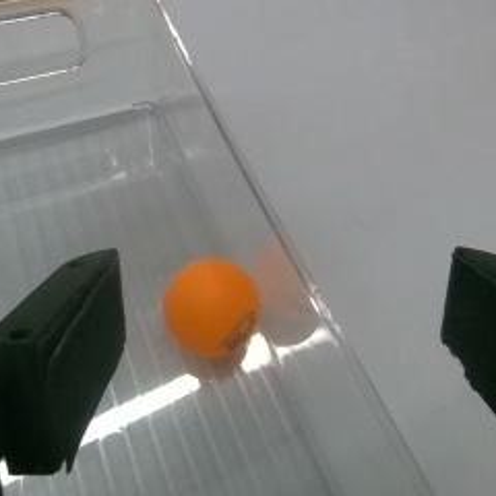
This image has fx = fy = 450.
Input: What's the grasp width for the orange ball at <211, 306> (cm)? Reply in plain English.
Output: A grasp on the orange ball at <211, 306> requires a jaw opening of about 3.8 cm.
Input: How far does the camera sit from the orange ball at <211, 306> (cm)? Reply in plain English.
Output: The orange ball at <211, 306> appears at a camera distance of 17.4 cm.
